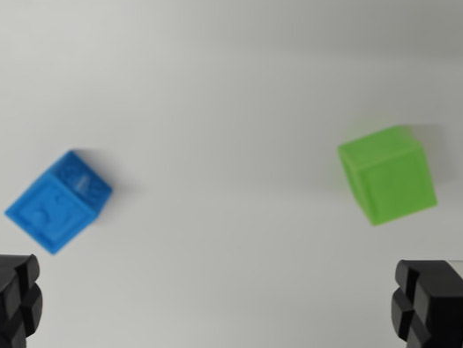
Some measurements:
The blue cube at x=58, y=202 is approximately 7 cm in width.
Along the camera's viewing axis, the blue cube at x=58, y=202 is 36 cm out.
